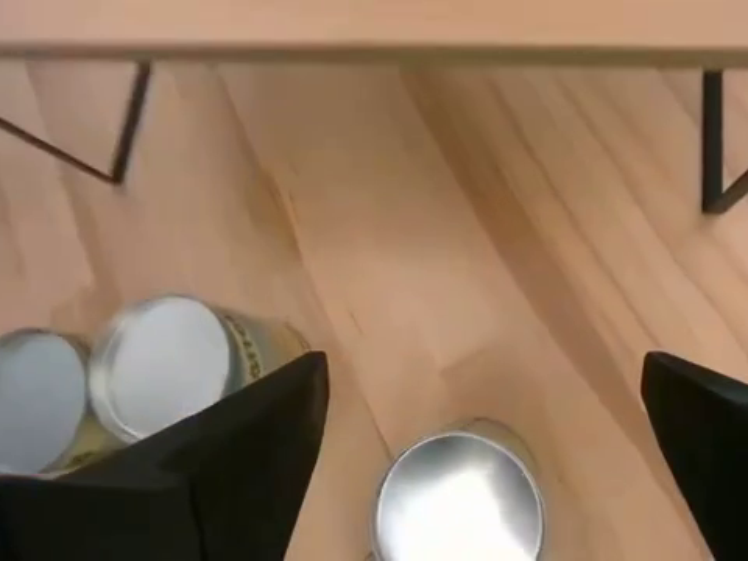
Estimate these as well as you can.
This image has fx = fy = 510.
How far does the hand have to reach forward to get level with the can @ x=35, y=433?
Around 8.4 cm.
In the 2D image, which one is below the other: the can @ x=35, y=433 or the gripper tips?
The can @ x=35, y=433.
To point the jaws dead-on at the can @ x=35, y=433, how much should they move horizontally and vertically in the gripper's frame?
Left: 18.8 cm; down: 8.1 cm.
